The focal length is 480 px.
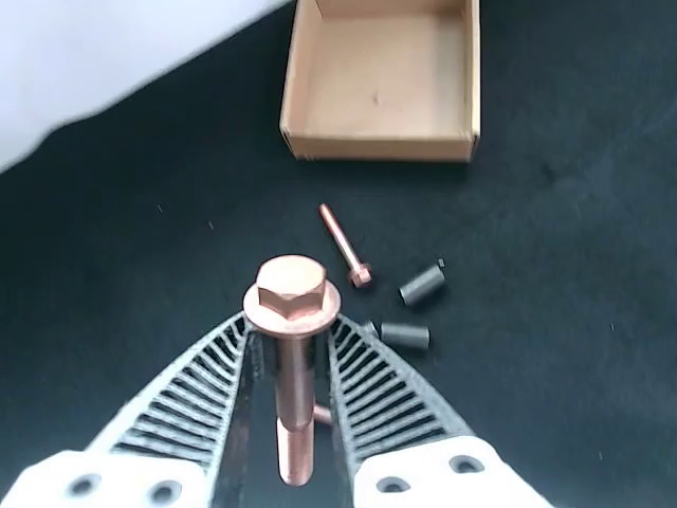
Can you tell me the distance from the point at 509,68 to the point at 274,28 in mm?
241

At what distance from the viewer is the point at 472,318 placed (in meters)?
0.37

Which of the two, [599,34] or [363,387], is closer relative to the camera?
[363,387]

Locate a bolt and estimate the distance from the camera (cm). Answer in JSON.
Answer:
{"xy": [293, 370], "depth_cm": 12.4}

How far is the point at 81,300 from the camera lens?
41.1 cm

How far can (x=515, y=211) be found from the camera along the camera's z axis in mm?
398

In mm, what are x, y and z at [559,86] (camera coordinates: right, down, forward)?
(209, -147, 439)

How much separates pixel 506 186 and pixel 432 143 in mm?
73

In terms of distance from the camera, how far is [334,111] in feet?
1.47

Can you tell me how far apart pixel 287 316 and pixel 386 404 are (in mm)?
34

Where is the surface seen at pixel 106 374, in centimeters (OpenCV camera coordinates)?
(-17.9, 10.1, 38.6)

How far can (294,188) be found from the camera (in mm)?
431

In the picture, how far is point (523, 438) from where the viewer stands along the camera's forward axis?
1.100ft

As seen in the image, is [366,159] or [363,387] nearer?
[363,387]

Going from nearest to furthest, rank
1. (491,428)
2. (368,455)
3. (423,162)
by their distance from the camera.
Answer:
(368,455) → (491,428) → (423,162)

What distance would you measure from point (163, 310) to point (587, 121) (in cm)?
40.0

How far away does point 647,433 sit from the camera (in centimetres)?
32.7

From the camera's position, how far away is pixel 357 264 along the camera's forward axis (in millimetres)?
390
